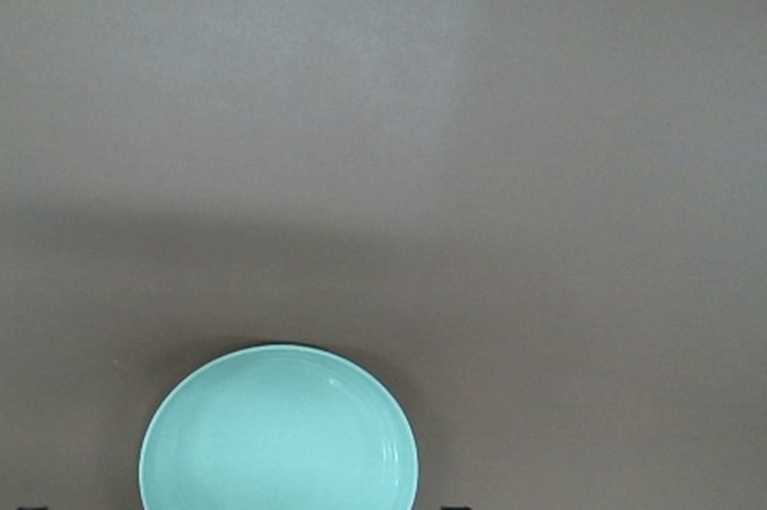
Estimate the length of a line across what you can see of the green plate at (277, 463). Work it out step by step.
True size: about 19.7 cm
Edges: (139, 471), (417, 471)
Apparent size = 417 - 139 = 278 px
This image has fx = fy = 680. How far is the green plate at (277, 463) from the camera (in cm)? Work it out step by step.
Depth = focal length * true size / apparent size = 680 * 19.7 / 278 = 48.2 cm
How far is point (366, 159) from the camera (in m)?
0.462
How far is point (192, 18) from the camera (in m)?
0.438
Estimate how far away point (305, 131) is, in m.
0.457
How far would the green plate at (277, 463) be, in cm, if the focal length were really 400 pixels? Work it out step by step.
Depth = focal length * true size / apparent size = 400 * 19.7 / 278 = 28.3 cm
